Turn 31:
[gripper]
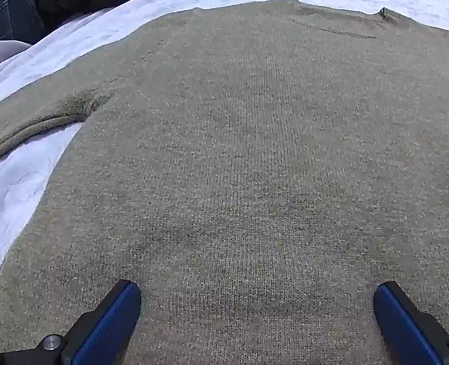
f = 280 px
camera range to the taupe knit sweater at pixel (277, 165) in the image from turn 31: 13.0 cm
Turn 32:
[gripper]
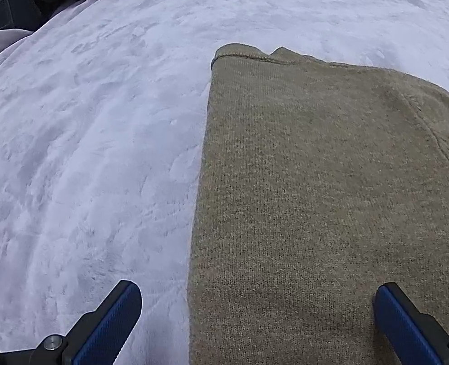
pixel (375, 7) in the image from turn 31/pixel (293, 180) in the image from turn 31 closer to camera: Pixel (293, 180) in the image from turn 31
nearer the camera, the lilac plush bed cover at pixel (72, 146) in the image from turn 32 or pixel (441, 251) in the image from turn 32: Pixel (441, 251) in the image from turn 32
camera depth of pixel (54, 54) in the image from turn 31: 32.9 cm
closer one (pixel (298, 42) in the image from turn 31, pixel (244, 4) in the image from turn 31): Pixel (298, 42) in the image from turn 31
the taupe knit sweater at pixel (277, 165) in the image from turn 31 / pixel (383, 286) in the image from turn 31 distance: 7.2 cm
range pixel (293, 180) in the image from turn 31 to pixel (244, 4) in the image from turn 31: 26.0 cm
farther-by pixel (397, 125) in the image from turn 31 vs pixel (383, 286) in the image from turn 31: 5.2 cm
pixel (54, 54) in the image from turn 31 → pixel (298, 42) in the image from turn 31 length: 34.8 cm
